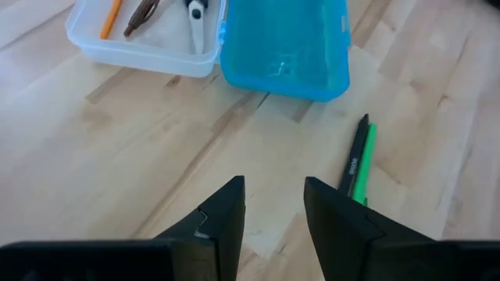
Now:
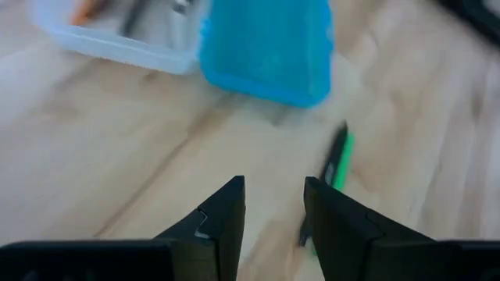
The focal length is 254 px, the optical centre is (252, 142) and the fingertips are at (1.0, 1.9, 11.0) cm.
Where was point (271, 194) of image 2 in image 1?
[294, 189]
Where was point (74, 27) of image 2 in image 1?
[104, 41]
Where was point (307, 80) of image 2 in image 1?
[324, 75]
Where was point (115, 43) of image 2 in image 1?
[140, 52]
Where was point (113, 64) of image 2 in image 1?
[140, 72]
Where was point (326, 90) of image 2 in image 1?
[346, 83]
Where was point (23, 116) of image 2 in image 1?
[61, 127]
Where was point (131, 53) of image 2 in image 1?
[156, 61]
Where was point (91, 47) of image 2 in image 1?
[118, 58]
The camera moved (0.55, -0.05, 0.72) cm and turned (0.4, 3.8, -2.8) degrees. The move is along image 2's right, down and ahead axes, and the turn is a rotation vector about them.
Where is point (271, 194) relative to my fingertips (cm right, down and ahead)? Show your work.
Match in image 1: (294, 189)
Lens distortion: small
Without the rotation = (294, 189) rotated by (-0.4, -3.8, 2.8) degrees = (275, 192)
Shift in x = 275 - 271 = 4 px, too small to triangulate
Depth ≈ 23.5 cm
Right of the camera = (x - centre x) · depth / focal length = (271 - 252) · 23.5 / 254 = 1.8 cm
Down from the camera = (y - centre y) · depth / focal length = (194 - 142) · 23.5 / 254 = 4.8 cm
Offset = (right, down, depth) - fingertips = (1.8, 4.8, 23.5) - (1.0, 1.9, 11.0) = (0.8, 2.9, 12.5) cm
Would the fingertips close on that exact spot? no
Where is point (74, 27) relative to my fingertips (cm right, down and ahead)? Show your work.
Match in image 1: (104, 41)
Lens distortion: small
Without the rotation = (104, 41) rotated by (-0.4, -3.8, 2.8) degrees = (86, 31)
Shift in x = 86 - 74 = 12 px
Pixels from centre = 86 - 252 = -166 px
Depth = (focal length · move right - pixels from centre · move ahead) / shift = (254 · 0.55 - (-166) · 0.72) / 12 = (139.7 - (-119.52)) / 12 = 259.22 / 12 = 21.6 cm
Right of the camera ≈ -15.3 cm
Down from the camera ≈ -10.0 cm
Offset = (right, down, depth) - fingertips = (-15.3, -10.0, 21.6) - (1.0, 1.9, 11.0) = (-16.3, -11.9, 10.6) cm
Would the fingertips close on that exact spot? no
